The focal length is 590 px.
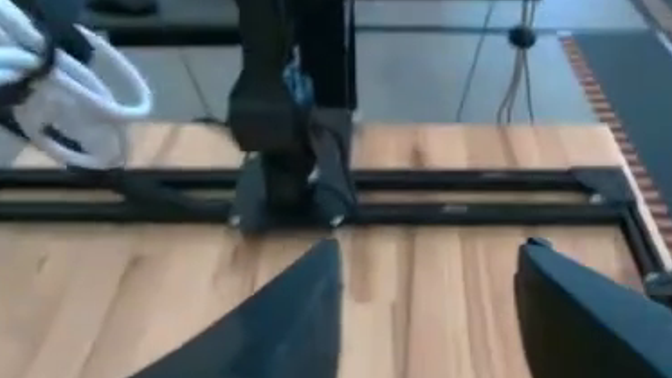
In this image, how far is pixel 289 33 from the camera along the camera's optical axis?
52.4 centimetres

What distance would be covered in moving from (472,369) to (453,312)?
6.2cm

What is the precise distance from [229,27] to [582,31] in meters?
2.44

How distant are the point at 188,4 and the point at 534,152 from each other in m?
0.57

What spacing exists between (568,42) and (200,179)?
2518mm

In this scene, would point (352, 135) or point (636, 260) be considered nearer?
point (636, 260)

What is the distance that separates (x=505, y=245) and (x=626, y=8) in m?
2.88

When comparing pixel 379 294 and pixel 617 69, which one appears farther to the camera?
pixel 617 69

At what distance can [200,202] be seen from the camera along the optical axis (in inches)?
25.92

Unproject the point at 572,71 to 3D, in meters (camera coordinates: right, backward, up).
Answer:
(1.069, -2.548, 0.534)

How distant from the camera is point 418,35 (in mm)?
2735

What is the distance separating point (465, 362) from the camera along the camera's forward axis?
20.56 inches

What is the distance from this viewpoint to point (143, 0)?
35.51 inches

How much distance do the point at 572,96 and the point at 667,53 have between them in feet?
2.25

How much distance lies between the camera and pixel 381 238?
63.7 centimetres

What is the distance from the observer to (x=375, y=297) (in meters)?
0.58

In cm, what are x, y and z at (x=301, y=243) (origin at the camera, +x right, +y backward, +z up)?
(-3.5, -63.5, -5.8)

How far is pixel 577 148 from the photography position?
731 millimetres

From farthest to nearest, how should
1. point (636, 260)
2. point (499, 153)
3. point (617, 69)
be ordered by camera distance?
point (617, 69), point (499, 153), point (636, 260)

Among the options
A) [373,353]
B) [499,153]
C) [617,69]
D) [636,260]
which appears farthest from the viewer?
[617,69]

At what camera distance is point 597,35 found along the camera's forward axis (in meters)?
2.77

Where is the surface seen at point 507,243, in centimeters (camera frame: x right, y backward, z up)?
(18.5, -62.2, -5.9)

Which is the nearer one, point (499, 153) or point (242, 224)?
point (242, 224)
